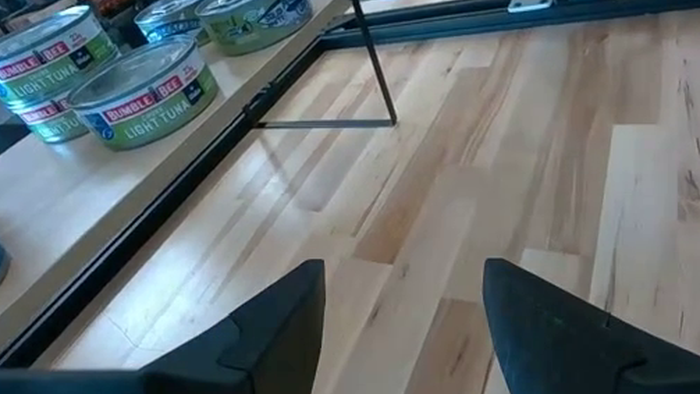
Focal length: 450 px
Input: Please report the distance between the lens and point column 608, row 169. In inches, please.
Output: Roughly 13.0 inches.
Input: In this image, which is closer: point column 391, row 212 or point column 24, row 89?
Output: Point column 24, row 89.
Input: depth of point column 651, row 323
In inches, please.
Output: Roughly 9.3 inches.
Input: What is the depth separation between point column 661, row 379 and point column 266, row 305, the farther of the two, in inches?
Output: Roughly 1.0 inches.
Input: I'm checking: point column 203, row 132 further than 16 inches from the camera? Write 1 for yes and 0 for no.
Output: 0
